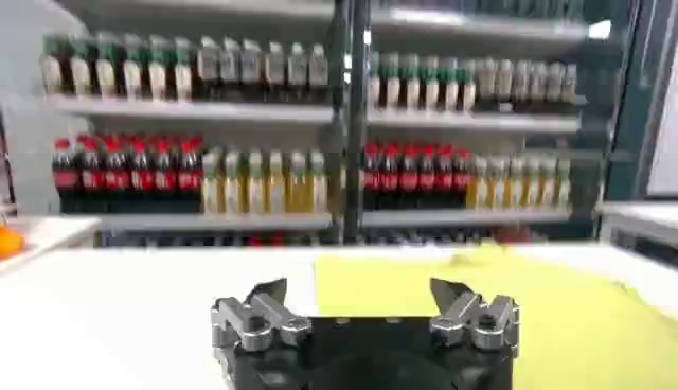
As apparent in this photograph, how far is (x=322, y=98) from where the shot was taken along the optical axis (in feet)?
3.99

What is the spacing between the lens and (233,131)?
54.66 inches

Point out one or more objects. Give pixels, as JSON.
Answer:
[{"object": "shirt", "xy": [497, 291]}]

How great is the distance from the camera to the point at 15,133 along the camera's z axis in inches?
51.53

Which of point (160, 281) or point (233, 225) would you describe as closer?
point (160, 281)

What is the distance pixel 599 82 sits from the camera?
4.299 feet

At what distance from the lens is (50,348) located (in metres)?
0.38

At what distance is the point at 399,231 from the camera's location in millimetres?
1474

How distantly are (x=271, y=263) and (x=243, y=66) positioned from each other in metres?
0.77

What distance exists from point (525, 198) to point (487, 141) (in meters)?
0.39

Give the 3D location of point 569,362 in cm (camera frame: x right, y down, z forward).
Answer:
(25.7, 18.3, 38.8)

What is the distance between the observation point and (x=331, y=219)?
1205 millimetres

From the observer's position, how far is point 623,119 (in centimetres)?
224.3

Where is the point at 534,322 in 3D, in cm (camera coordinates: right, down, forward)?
(26.3, 16.7, 47.0)

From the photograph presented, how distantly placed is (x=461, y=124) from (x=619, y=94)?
568 millimetres

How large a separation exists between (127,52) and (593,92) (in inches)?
64.99
